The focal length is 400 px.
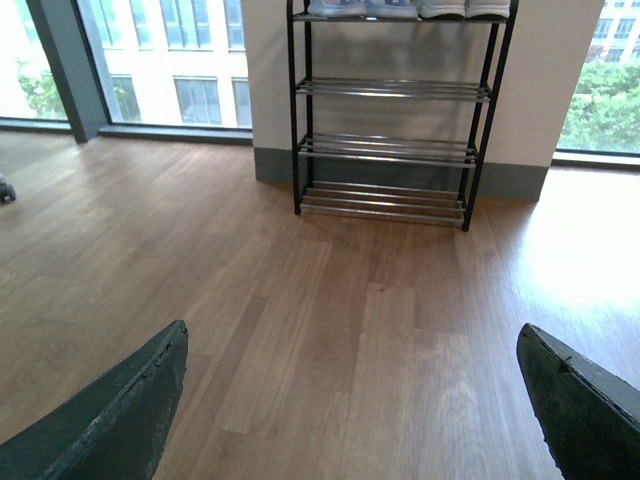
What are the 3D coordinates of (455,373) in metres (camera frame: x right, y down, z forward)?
(0.241, 0.230, 0.707)

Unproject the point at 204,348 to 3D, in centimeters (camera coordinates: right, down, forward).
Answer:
(-22.1, 19.7, 75.6)

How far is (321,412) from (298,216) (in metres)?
0.649

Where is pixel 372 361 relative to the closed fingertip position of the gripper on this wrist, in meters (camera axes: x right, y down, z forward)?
(0.088, 0.192, 0.631)

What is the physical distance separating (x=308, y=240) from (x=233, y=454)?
1.932 ft

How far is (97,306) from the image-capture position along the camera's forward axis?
85.6 centimetres

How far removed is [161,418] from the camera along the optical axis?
85 millimetres

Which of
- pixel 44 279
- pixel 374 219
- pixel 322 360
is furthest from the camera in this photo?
pixel 374 219

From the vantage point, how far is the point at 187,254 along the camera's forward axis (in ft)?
3.334

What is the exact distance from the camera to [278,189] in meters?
1.339

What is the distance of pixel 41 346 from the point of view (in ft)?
2.506

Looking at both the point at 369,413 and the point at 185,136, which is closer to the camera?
the point at 369,413

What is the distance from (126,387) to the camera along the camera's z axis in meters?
0.073

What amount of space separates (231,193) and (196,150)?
0.459 m

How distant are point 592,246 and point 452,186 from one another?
0.433 meters

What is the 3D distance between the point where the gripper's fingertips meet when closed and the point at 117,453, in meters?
0.055

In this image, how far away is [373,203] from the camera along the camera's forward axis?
4.096 ft

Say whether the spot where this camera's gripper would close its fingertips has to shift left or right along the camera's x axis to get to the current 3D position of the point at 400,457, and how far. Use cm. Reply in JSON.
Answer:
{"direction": "right", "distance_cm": 11.1}

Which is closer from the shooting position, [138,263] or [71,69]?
[138,263]

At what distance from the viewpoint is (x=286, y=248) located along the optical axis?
103.9cm

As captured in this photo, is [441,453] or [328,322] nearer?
[441,453]

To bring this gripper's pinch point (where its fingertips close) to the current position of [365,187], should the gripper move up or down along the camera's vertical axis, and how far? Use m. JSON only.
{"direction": "up", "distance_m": 0.218}

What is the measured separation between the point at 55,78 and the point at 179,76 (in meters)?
0.479

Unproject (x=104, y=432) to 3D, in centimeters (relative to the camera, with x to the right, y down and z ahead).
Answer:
(-3.6, 3.1, 6.6)

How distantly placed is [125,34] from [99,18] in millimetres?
111

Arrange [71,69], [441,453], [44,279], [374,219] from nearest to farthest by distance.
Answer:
[441,453] < [44,279] < [374,219] < [71,69]

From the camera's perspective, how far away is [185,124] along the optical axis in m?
1.779
